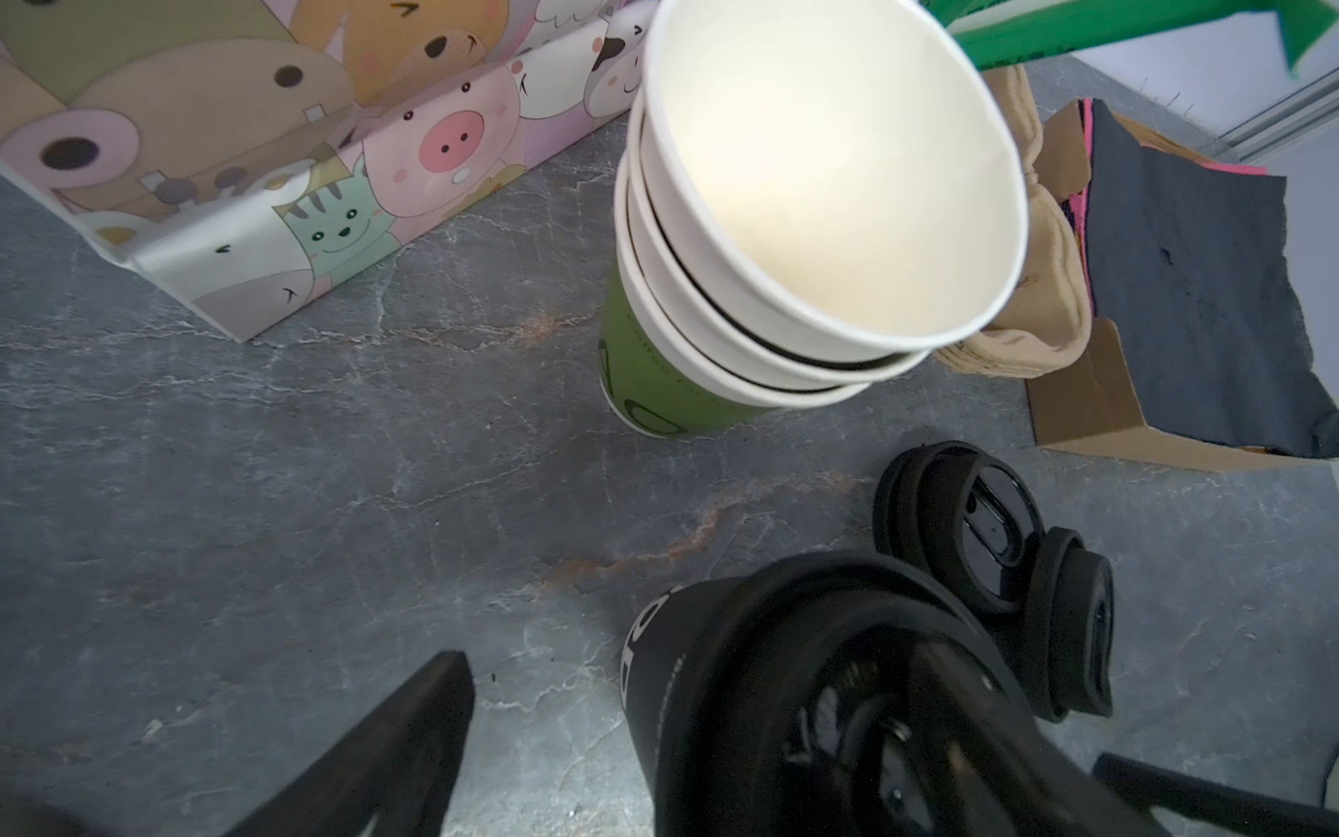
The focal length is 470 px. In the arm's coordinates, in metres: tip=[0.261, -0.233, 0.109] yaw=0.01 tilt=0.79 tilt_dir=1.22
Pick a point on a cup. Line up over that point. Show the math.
Cup: pixel (834, 184)
Going straight down, the gripper lands at: (589, 612)
Error right in the picture ≈ 0.041 m
Error up in the picture ≈ 0.112 m
Picture right, in the arm's axes = (cos(yaw), sin(yaw)) = (cos(0.01), sin(0.01)) = (1.000, 0.010)
Picture up, in the arm's axes = (-sin(yaw), cos(yaw)) = (-0.010, 1.000)
Move = error right × picture right + error up × picture up = 0.041 × (1.000, 0.010) + 0.112 × (-0.010, 1.000) = (0.040, 0.112) m
New position = tip + move = (0.261, -0.233) + (0.040, 0.112) = (0.301, -0.121) m
Length of the move = √(0.040² + 0.112²) = 0.119 m
Lined up already (within 0.02 m)? 0.119 ≥ 0.02, so no
